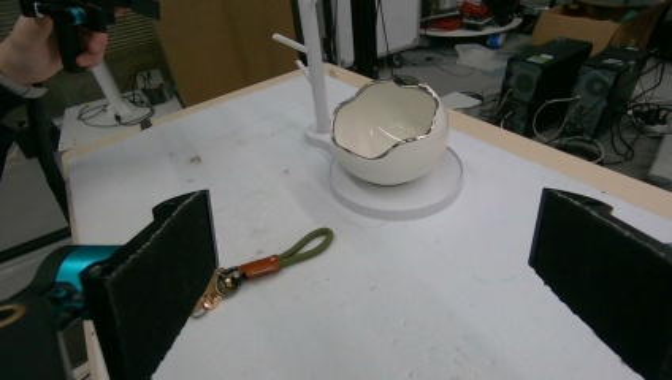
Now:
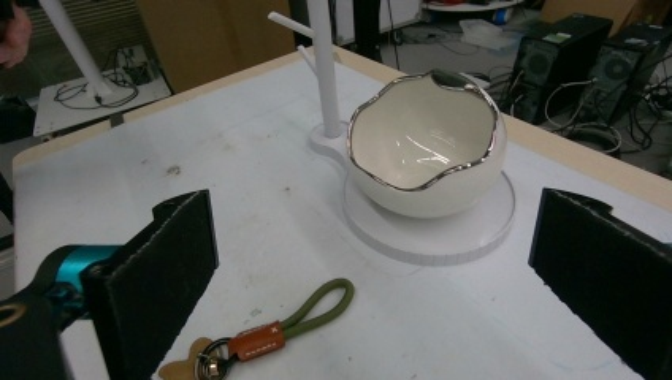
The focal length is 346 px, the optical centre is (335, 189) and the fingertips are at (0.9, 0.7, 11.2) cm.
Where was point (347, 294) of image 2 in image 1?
[328, 238]
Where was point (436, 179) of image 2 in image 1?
[392, 148]
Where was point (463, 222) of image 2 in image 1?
[420, 187]
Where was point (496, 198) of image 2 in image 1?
[446, 169]
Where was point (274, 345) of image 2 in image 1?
[273, 268]
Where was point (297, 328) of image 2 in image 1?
[289, 259]
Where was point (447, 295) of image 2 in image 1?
[404, 238]
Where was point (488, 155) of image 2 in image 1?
[431, 132]
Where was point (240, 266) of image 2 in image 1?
[248, 223]
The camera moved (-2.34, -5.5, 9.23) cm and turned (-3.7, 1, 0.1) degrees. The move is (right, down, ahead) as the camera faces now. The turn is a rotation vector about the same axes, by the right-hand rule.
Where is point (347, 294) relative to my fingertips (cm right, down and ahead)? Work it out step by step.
Match in image 1: (328, 238)
Lens distortion: small
Corrected for the turn = (328, 238) rotated by (3.7, -1, -0.1) degrees = (322, 215)
Disparity in y = 215 - 294 = -79 px
Pixels from centre = 215 - 189 = 26 px
Depth = (focal length × move down - pixels from centre × move ahead) / disparity = (346 × (-5.5) - 26 × 9.23) / (-79) = (-1903 - 239.98) / (-79) = -2142.98 / (-79) = 27.1 cm
Right of the camera = (x - centre x) × depth / focal length = (347 - 335) × 27.1 / 346 = 0.9 cm
Down from the camera = (y - centre y) × depth / focal length = (294 - 189) × 27.1 / 346 = 8.2 cm
Offset = (right, down, depth) - fingertips = (0.9, 8.2, 27.1) - (0.9, 0.7, 11.2) = (0.0, 7.5, 15.9) cm
Between the fingers? no
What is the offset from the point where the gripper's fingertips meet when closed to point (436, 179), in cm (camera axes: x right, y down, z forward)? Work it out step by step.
Match in image 1: (392, 148)
Lens distortion: small
Corrected for the turn = (392, 148) rotated by (3.7, -1, -0.1) degrees = (386, 125)
Disparity in y = 125 - 179 = -54 px
Pixels from centre = 125 - 189 = -64 px
Depth = (focal length × move down - pixels from centre × move ahead) / disparity = (346 × (-5.5) - (-64) × 9.23) / (-54) = (-1903 - (-590.72)) / (-54) = -1312.28 / (-54) = 24.3 cm
Right of the camera = (x - centre x) × depth / focal length = (436 - 335) × 24.3 / 346 = 7.1 cm
Down from the camera = (y - centre y) × depth / focal length = (179 - 189) × 24.3 / 346 = -0.7 cm
Offset = (right, down, depth) - fingertips = (7.1, -0.7, 24.3) - (0.9, 0.7, 11.2) = (6.2, -1.4, 13.1) cm
Between the fingers? no
